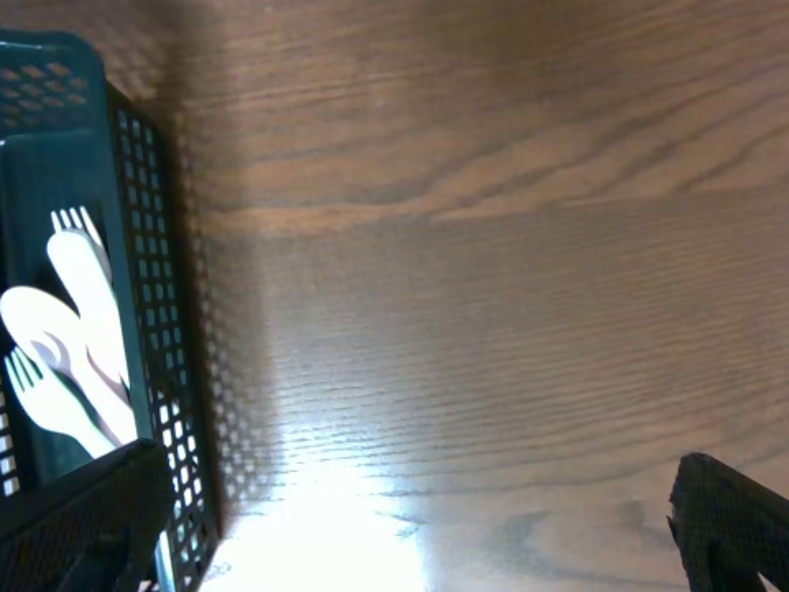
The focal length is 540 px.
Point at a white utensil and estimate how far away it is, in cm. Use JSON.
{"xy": [51, 405], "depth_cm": 28.7}
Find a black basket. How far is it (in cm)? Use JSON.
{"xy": [25, 142], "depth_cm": 30.7}
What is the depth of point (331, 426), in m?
0.319
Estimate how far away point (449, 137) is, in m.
0.311
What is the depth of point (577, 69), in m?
0.309
